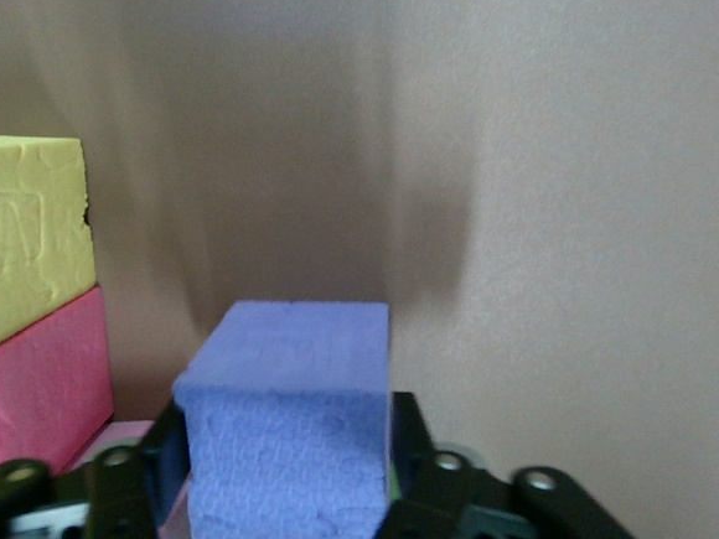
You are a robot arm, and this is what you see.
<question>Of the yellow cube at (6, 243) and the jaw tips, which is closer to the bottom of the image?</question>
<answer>the jaw tips</answer>
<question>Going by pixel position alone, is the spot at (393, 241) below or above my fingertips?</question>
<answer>above</answer>
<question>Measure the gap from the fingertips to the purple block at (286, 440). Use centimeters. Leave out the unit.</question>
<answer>4.0</answer>
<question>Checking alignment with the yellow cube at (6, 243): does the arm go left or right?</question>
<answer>left</answer>
